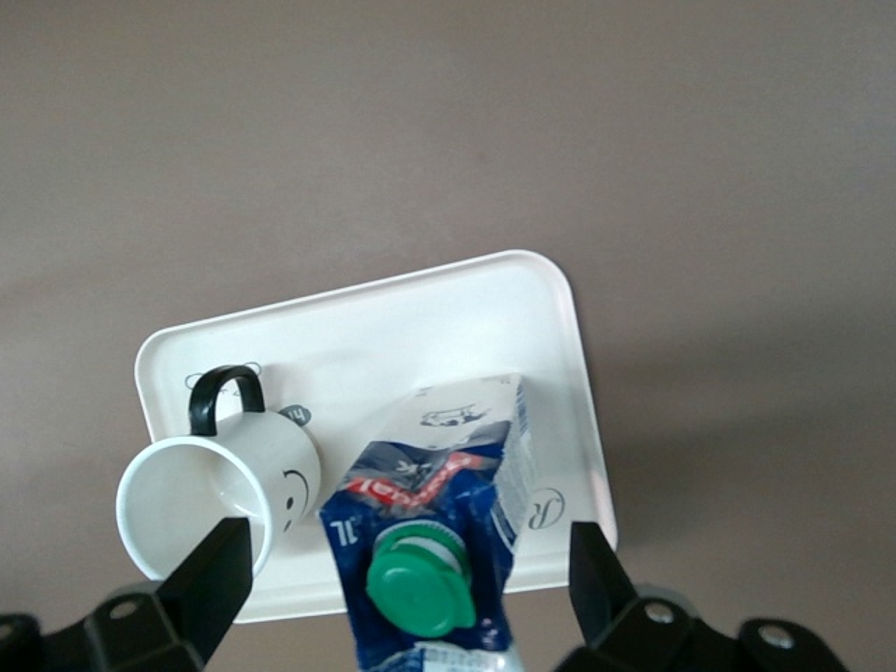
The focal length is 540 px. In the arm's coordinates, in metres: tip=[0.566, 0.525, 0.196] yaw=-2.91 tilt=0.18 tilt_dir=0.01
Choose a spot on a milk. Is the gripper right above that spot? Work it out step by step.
Milk: pixel (441, 538)
Where the gripper would land: (417, 532)
Error right in the image ≈ 0.008 m
Error up in the image ≈ -0.003 m
Image right, in the arm's axes = (cos(yaw), sin(yaw)) = (cos(-2.91), sin(-2.91)) = (-0.973, -0.230)
Image up, in the arm's axes = (-sin(yaw), cos(yaw)) = (0.230, -0.973)
Move = error right * image right + error up * image up = 0.008 * (-0.973, -0.230) + (-0.003) * (0.230, -0.973) = (-0.008, 0.001) m
Target = tip + move = (0.566, 0.525) + (-0.008, 0.001) = (0.558, 0.526) m
Length of the move = sqrt((-0.008)^2 + 0.001^2) = 0.008 m
Lined up (within 0.02 m)? 0.008 < 0.02, so yes
